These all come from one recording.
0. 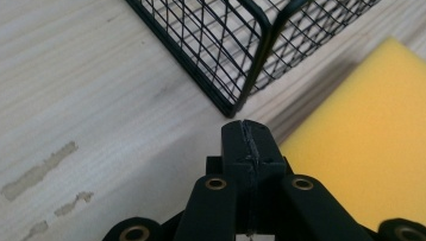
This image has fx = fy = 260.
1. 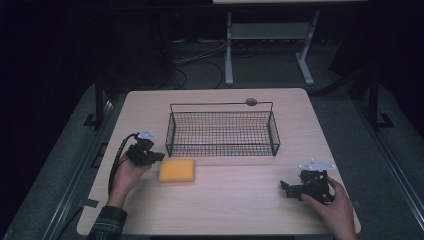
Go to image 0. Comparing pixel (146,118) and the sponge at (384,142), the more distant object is pixel (146,118).
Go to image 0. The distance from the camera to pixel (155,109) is 14.3 cm.
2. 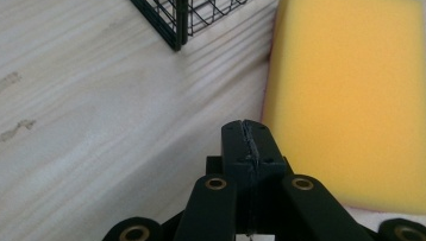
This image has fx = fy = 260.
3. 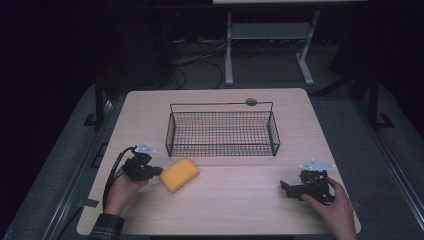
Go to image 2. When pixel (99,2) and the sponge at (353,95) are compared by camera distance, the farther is pixel (99,2).
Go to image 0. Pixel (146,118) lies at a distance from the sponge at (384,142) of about 11.8 cm.
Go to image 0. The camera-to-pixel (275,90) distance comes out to 15.0 cm.
